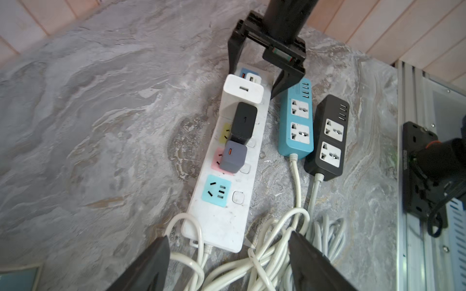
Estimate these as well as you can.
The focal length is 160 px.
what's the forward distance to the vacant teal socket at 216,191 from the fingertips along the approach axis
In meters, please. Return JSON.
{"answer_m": 0.111}
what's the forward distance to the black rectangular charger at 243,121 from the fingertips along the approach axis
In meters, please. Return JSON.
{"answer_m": 0.143}
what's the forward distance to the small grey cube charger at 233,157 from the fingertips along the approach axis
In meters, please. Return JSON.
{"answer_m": 0.117}
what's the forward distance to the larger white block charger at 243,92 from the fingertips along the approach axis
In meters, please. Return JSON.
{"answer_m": 0.167}
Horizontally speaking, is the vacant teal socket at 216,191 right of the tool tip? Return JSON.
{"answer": false}
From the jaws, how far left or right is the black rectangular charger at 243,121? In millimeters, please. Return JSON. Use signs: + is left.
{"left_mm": -19}
